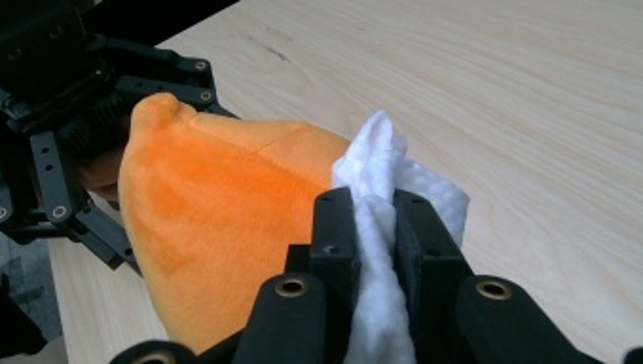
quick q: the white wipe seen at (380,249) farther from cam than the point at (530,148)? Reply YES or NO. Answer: NO
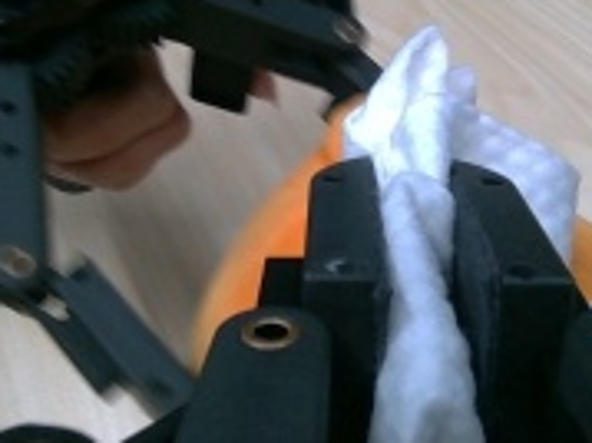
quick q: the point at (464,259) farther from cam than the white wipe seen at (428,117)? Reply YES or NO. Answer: NO
